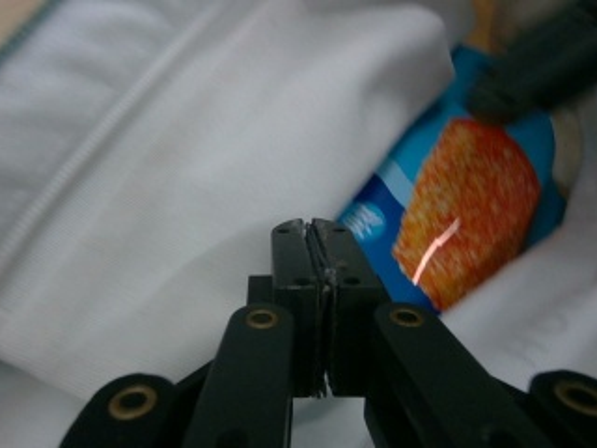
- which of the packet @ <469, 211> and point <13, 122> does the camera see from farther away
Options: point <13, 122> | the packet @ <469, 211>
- the packet @ <469, 211>
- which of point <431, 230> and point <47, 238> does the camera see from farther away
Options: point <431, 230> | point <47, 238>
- point <431, 230>
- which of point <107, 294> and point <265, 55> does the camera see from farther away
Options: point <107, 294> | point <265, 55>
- point <265, 55>
